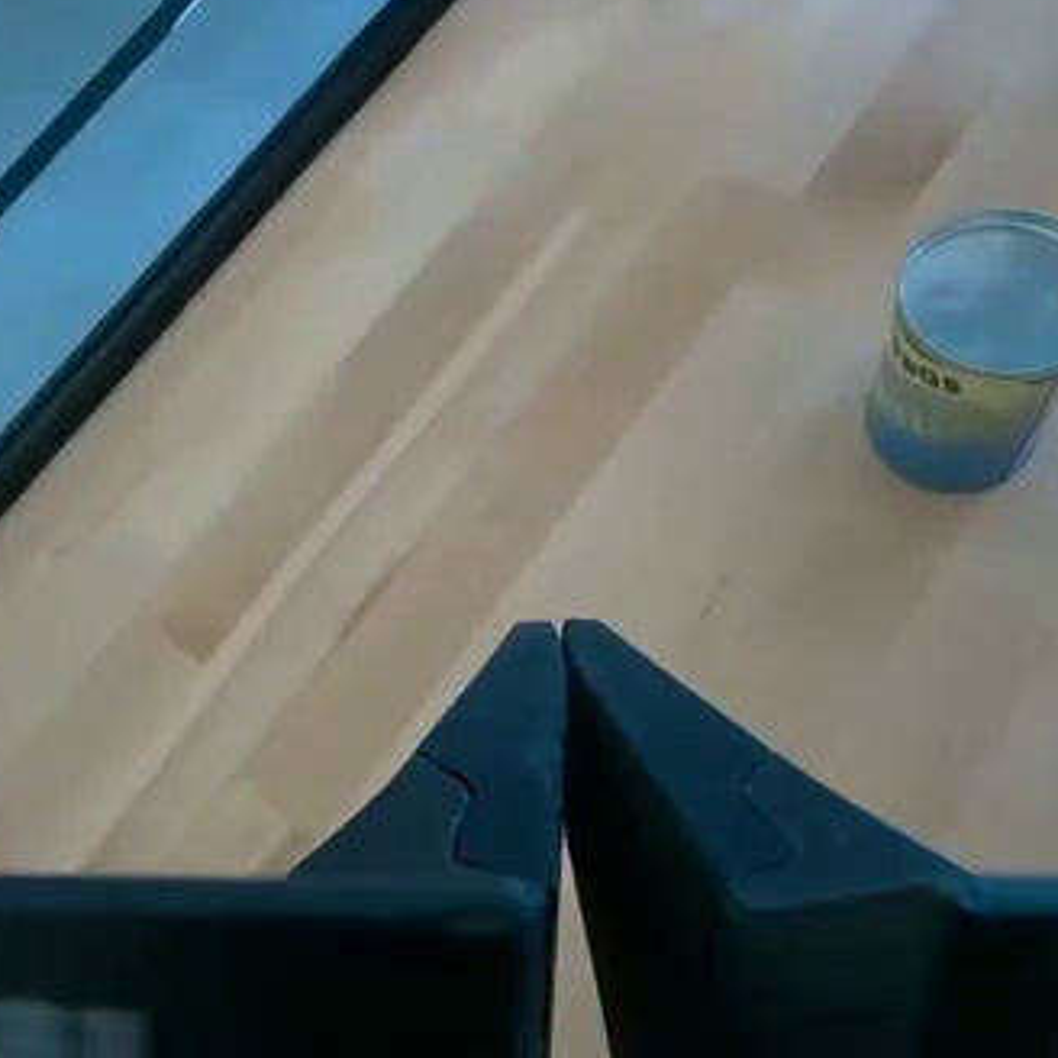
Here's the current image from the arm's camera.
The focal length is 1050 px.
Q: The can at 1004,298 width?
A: Close to 6.1cm.
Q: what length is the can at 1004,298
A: Maybe 11.0cm.
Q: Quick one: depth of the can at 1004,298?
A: Looks like 35.8cm.
